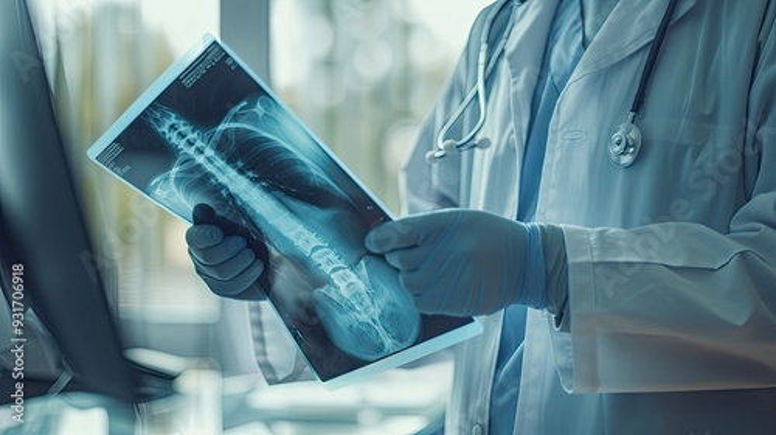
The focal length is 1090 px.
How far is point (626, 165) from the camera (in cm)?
99.6
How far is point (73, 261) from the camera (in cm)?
138.3
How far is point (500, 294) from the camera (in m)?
0.970
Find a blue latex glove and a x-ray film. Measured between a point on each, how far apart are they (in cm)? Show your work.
Blue latex glove: pixel (464, 260), depth ≈ 96.2 cm
X-ray film: pixel (275, 208), depth ≈ 101.4 cm
Offset across the image ≈ 17.8 cm
Depth offset = 101.4 − 96.2 = 5.2 cm
Distance = √(offset across the image² + depth offset²) = √(17.8² + 5.2²) = 18.5 cm
